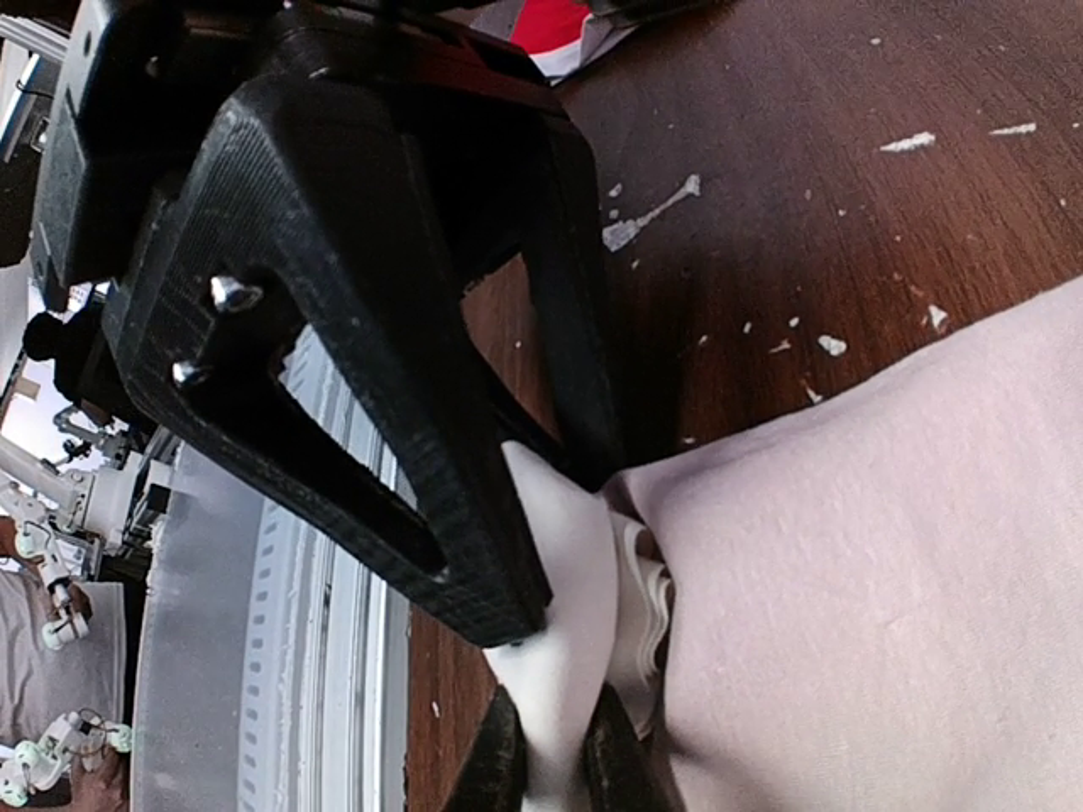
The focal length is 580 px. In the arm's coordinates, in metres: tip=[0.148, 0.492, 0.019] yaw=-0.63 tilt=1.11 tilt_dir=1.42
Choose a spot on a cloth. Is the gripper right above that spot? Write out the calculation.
Cloth: pixel (874, 550)
Going straight down, the gripper lands at: (599, 708)
Offset right in the image: about 0.058 m
Offset up in the image: about 0.017 m
Image right, in the arm's axes = (cos(yaw), sin(yaw)) = (cos(-0.63), sin(-0.63)) = (0.808, -0.589)
Image up, in the arm's axes = (-sin(yaw), cos(yaw)) = (0.589, 0.808)
Move = offset right * image right + offset up * image up = 0.058 * (0.808, -0.589) + 0.017 * (0.589, 0.808) = (0.057, -0.020) m
Goal = tip + move = (0.148, 0.492) + (0.057, -0.020) = (0.205, 0.472) m
Length of the move = sqrt(0.057^2 + (-0.020)^2) = 0.060 m
Lined up (within 0.02 m)? 0.060 >= 0.02, so no
